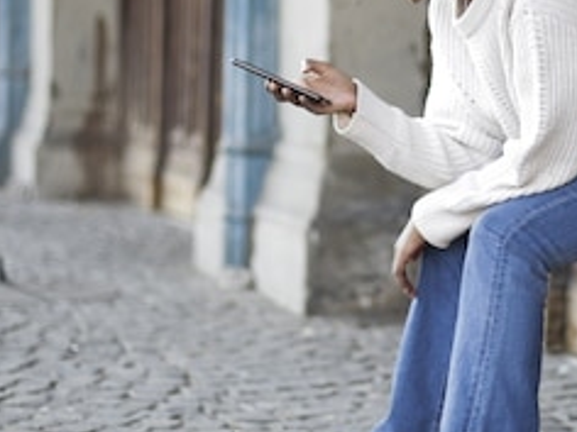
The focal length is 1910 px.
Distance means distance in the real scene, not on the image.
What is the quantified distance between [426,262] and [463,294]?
361mm

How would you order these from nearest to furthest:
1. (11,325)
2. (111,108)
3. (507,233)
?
(507,233) < (11,325) < (111,108)

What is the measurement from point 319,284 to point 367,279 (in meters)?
0.19

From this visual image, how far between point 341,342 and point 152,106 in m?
4.70

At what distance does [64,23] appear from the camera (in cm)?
1172

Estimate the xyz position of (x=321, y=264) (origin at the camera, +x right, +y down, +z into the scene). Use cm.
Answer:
(13, 19, 729)

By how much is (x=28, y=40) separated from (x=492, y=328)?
30.2ft

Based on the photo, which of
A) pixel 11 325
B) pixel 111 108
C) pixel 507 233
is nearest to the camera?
pixel 507 233

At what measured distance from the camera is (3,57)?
40.8ft

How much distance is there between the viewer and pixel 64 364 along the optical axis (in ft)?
20.4

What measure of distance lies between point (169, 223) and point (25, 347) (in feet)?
13.3

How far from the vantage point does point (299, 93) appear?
401 centimetres

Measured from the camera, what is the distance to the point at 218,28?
1013cm

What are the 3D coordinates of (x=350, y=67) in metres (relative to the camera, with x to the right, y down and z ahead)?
(0.24, -0.57, 7.32)

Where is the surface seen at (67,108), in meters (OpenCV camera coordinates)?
(-1.35, -0.66, 11.78)

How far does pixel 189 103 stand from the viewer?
10.6 metres

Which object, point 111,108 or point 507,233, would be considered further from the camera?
point 111,108

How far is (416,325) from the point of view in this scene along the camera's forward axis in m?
4.18

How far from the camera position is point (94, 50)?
1180cm

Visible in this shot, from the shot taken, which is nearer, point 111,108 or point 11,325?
point 11,325

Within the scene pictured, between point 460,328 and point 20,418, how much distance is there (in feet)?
6.37

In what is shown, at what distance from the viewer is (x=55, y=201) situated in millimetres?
11652

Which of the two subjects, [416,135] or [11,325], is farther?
[11,325]
